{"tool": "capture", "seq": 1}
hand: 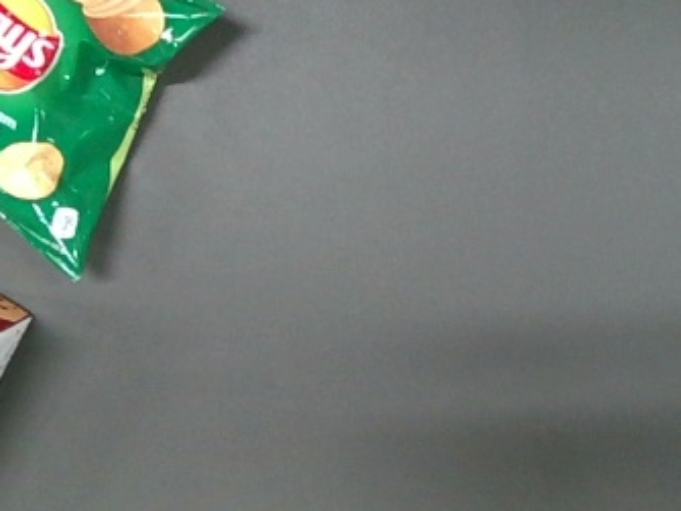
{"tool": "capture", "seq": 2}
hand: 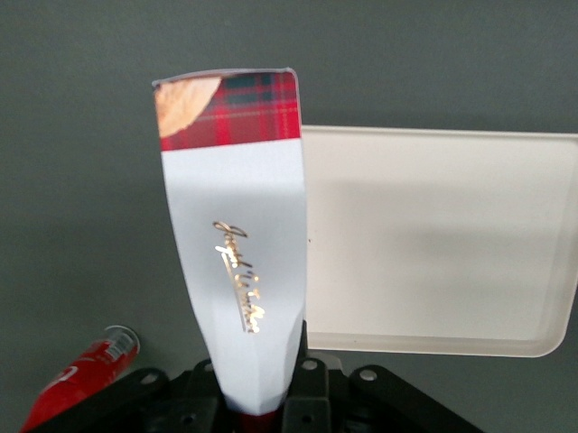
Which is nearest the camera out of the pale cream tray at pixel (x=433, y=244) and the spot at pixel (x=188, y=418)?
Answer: spot at pixel (x=188, y=418)
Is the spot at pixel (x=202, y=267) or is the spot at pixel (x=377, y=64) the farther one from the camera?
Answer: spot at pixel (x=377, y=64)
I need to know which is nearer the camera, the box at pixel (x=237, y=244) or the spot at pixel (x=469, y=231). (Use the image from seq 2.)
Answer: box at pixel (x=237, y=244)
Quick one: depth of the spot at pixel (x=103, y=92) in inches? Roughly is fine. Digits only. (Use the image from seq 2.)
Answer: 15
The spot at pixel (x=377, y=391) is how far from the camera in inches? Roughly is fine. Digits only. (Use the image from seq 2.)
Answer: 4
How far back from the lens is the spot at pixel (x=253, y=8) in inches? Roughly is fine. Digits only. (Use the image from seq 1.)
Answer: 21
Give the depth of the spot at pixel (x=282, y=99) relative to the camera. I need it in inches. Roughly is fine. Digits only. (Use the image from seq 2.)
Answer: 4
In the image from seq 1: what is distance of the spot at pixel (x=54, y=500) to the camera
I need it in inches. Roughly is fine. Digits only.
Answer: 23
